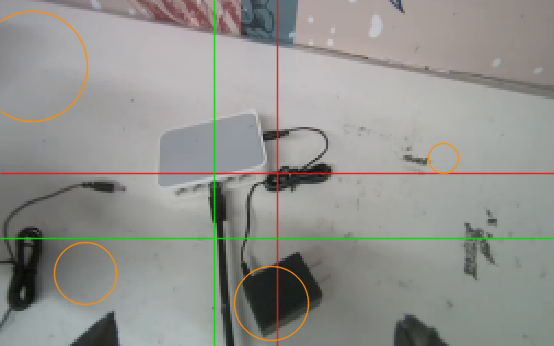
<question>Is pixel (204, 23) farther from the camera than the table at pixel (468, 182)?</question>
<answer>yes</answer>
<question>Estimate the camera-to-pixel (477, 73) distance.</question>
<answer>That's 410 mm.</answer>
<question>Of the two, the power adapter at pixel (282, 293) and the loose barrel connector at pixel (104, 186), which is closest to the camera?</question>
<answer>The power adapter is closest.</answer>
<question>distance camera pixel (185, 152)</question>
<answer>267 mm, roughly.</answer>
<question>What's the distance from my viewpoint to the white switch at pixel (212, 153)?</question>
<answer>It's about 264 mm away.</answer>
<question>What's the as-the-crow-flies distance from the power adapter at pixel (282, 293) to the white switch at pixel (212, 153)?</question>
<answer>Roughly 132 mm in a straight line.</answer>
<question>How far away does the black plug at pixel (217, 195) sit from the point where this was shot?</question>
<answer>Estimated at 249 mm.</answer>
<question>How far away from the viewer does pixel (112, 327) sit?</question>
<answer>Estimated at 88 mm.</answer>
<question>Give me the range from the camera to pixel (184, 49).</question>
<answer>About 395 mm.</answer>
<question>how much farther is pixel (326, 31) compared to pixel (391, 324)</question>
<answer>It's 200 mm farther away.</answer>
